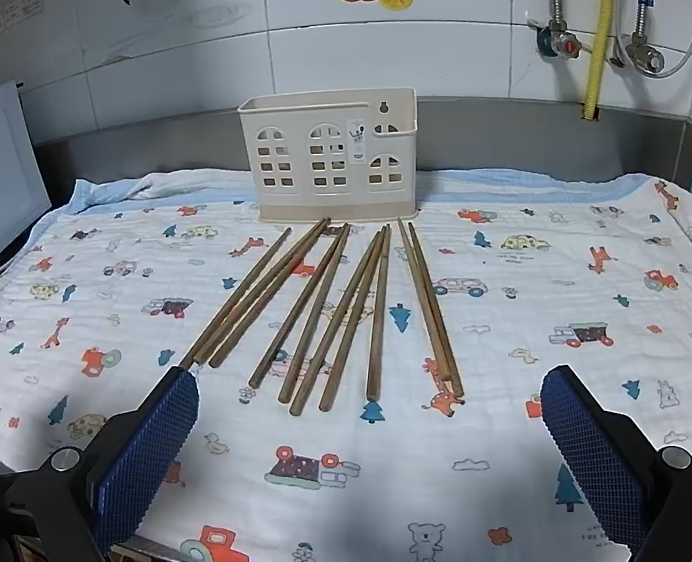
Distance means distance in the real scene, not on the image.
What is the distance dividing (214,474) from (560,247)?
15.48 inches

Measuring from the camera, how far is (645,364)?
27.6 cm

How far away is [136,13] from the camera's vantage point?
485mm

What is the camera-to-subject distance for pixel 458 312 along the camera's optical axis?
0.36 metres

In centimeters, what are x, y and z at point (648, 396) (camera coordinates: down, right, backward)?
(9.2, 22.7, -25.3)

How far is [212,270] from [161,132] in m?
0.29

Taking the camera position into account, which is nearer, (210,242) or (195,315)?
(195,315)

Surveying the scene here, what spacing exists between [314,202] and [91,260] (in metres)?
0.30

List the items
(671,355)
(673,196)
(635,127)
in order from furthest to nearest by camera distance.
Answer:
(635,127)
(673,196)
(671,355)

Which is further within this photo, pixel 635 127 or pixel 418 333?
pixel 635 127

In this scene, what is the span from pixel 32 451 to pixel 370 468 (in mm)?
268

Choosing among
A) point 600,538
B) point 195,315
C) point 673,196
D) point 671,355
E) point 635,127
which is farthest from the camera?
point 635,127

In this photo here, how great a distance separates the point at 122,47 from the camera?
0.52m

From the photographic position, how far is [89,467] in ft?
0.22

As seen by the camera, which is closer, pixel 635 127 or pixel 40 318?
pixel 40 318

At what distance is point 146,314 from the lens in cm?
38.5

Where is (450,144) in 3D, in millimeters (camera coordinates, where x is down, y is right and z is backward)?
(-188, 143, -551)

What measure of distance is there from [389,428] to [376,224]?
0.27 meters

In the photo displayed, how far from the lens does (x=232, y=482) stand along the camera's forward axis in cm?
24.3

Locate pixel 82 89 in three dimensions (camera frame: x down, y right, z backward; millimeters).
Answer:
(-313, -453, -562)

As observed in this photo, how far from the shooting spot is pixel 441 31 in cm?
48.0

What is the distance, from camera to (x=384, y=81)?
1.744 feet

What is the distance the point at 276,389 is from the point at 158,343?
12.7cm
